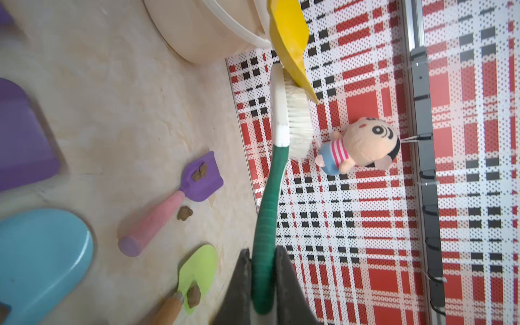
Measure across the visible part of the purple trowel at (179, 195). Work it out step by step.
True span: about 19.7 cm
Edges: (119, 246), (216, 165)
Span in pixels = sqrt((216 - 119)^2 + (246 - 165)^2) = 126 px
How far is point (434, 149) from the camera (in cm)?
44.1
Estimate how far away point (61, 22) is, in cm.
18.3
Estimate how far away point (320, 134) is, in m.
0.532
